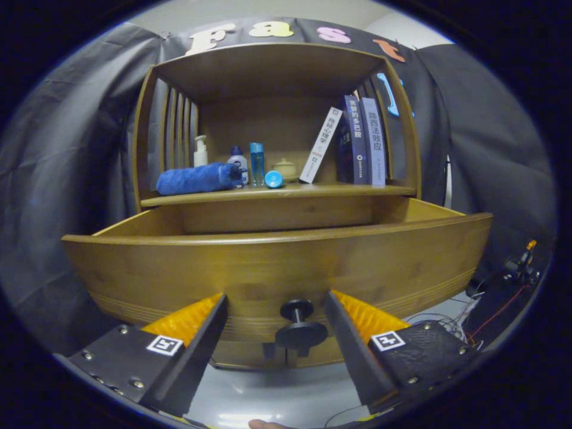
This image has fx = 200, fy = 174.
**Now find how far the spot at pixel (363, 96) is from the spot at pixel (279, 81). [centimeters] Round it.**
about 25 centimetres

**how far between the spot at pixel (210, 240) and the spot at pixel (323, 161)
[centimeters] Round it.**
about 58 centimetres

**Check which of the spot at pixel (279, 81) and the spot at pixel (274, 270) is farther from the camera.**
the spot at pixel (279, 81)

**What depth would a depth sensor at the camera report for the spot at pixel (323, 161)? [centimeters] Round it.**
about 63 centimetres

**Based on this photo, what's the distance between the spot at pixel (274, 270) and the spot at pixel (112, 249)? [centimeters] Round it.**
about 15 centimetres

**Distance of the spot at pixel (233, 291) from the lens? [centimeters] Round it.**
about 14 centimetres

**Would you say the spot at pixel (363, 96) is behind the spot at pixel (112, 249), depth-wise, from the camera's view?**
yes

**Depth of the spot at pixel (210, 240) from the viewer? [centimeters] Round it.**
about 13 centimetres

